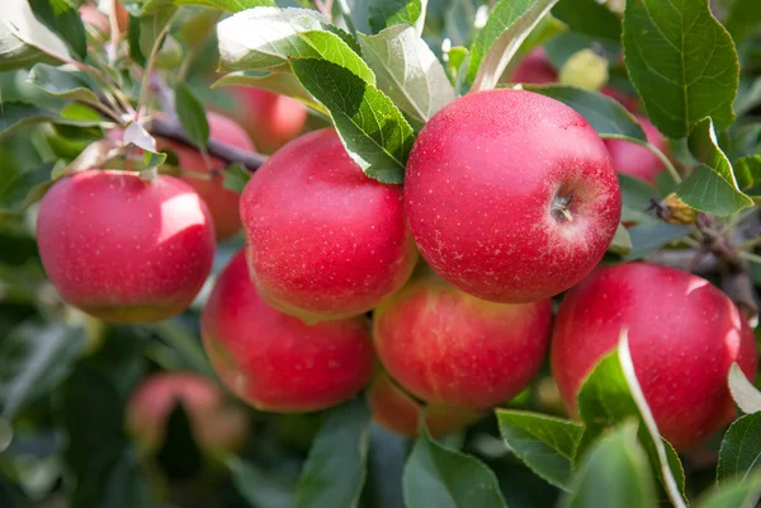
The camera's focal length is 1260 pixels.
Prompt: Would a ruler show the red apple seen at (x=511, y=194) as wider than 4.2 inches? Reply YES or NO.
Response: NO.

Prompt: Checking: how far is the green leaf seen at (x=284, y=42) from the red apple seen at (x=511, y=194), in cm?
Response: 9.6

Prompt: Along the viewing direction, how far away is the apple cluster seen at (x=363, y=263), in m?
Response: 0.464

